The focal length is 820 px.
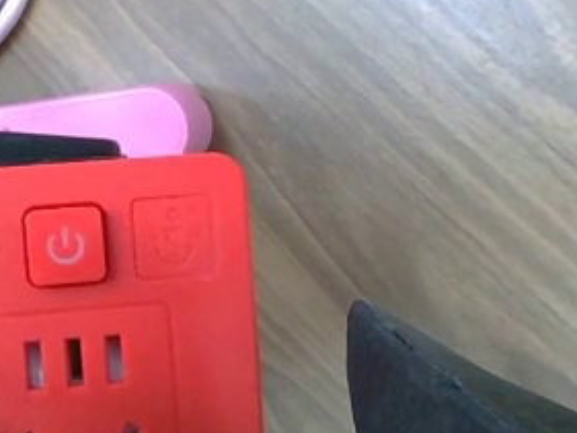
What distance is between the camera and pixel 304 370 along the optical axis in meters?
0.273

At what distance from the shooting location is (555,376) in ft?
0.817

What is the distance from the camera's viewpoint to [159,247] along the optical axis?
127 mm

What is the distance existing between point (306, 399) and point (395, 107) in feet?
0.324

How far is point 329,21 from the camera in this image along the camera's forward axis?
0.863 feet

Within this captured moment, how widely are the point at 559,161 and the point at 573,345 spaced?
0.053 metres

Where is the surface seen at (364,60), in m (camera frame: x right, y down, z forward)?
(0.023, -0.049, 0.260)

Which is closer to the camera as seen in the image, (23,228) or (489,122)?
(23,228)

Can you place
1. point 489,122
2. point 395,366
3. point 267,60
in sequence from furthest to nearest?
point 267,60
point 489,122
point 395,366

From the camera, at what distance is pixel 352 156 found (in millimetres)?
263

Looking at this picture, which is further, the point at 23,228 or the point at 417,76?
the point at 417,76

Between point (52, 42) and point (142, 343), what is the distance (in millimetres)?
202

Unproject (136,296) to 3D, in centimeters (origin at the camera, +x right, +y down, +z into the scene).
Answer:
(-2.4, 1.3, 12.6)

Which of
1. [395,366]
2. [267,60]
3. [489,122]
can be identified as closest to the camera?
[395,366]

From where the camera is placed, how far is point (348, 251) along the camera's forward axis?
266 mm

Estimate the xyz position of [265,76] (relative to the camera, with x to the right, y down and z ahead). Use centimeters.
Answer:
(-0.8, -4.6, 27.1)

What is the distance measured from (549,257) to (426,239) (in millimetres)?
35

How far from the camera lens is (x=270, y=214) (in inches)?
10.77

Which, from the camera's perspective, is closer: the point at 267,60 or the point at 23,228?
the point at 23,228

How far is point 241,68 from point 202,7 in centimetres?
2.6

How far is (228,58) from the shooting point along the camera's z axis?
27.4 centimetres

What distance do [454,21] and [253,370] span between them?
15.7 centimetres

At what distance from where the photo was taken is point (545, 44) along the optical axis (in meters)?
0.244
